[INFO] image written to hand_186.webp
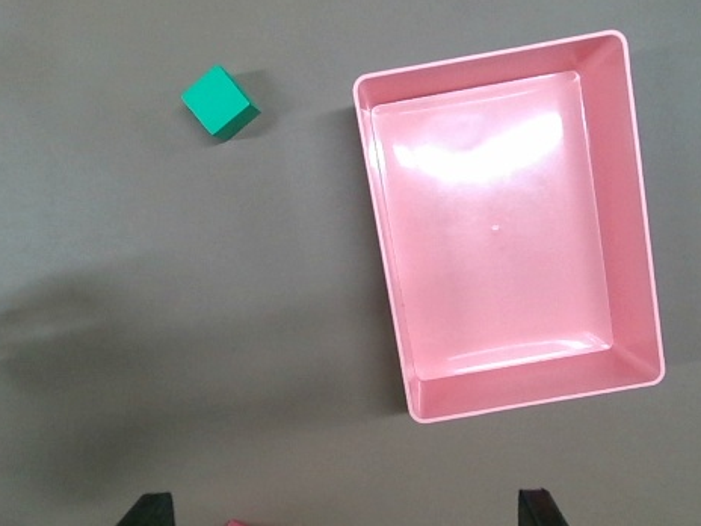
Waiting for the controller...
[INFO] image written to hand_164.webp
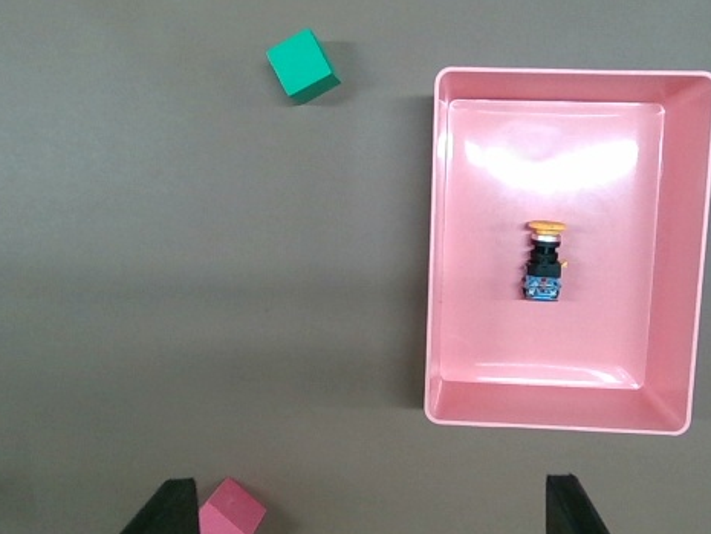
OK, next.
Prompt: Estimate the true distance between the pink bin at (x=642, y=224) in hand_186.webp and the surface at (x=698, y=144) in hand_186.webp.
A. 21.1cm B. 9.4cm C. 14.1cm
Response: C

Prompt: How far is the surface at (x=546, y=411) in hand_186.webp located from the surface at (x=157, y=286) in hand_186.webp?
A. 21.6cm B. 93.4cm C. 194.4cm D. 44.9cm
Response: D

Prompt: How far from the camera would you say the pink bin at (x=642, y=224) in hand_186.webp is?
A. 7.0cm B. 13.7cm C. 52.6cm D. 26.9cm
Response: C

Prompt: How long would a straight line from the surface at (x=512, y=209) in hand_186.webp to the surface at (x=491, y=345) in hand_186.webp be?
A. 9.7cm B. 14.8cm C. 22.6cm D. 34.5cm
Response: B

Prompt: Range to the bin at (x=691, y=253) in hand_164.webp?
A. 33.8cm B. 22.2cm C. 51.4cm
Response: C

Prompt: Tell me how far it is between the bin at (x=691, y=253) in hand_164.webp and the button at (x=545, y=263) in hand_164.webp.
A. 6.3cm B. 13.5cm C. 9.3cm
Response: B

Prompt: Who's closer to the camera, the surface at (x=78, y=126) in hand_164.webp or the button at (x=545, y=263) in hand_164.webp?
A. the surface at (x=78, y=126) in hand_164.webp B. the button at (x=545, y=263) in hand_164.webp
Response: B

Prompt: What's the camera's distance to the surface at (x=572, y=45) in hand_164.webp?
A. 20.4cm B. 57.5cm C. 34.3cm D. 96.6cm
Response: B

